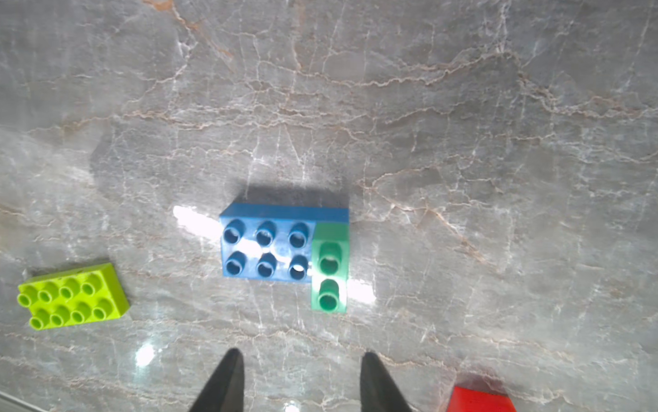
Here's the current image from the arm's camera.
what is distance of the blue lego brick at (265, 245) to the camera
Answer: 0.144 m
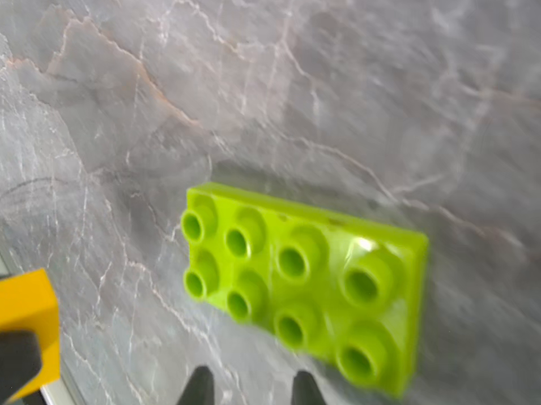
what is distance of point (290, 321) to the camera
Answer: 0.093 m
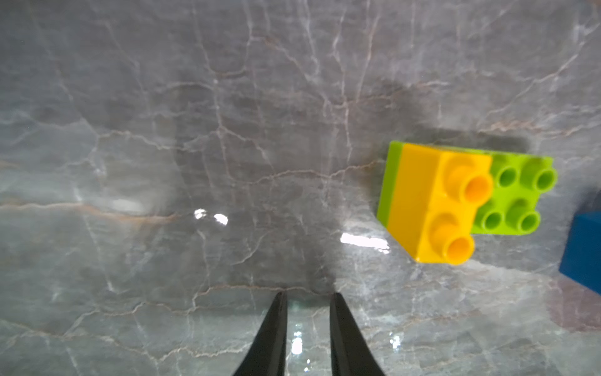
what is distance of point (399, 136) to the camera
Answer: 0.079 m
